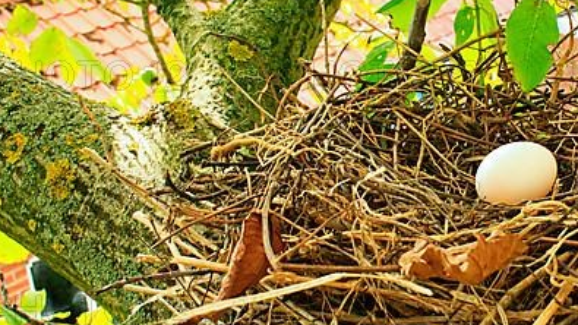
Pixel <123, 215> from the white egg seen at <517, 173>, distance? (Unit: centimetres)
23.0 centimeters.

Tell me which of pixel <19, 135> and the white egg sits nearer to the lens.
The white egg.

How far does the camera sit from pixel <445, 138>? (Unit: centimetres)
76.9 centimeters.

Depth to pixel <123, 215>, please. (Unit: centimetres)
79.4 centimeters.

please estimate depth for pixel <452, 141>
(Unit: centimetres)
78.8 centimeters.

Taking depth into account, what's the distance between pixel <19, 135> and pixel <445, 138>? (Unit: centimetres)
25.7 centimeters.

